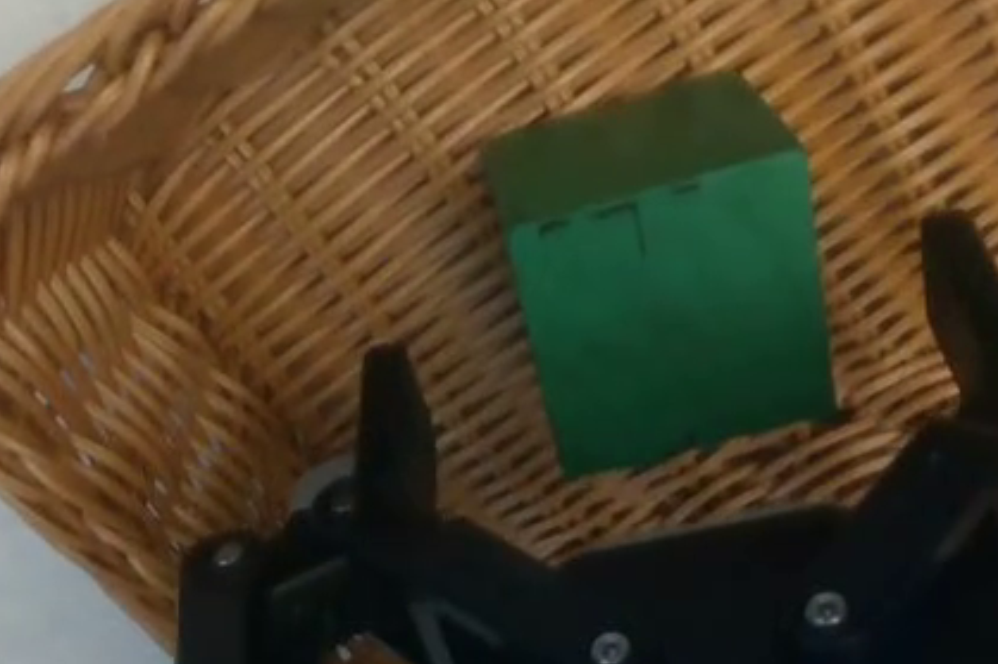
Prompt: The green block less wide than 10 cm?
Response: yep

